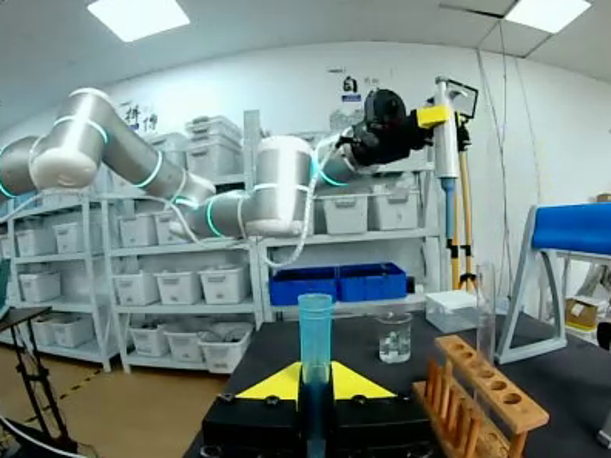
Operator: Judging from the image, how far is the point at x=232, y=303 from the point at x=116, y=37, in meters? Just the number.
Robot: 2.3
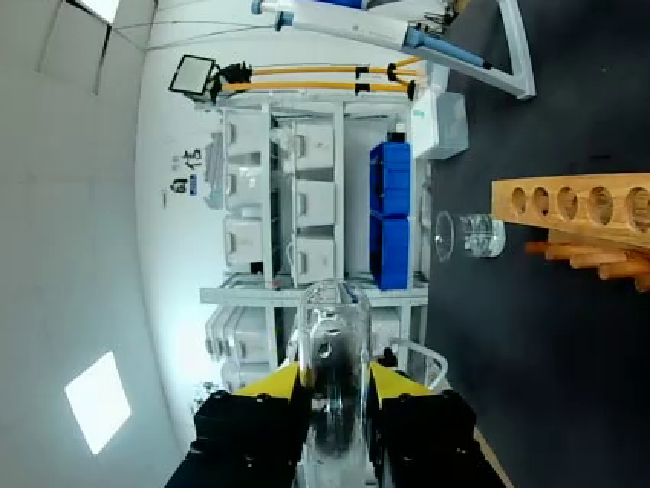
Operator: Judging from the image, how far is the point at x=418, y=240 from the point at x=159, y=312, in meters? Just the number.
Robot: 2.2
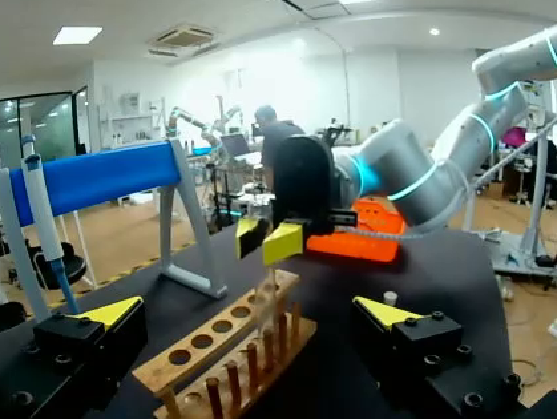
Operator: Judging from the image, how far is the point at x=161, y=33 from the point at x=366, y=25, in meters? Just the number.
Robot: 3.0
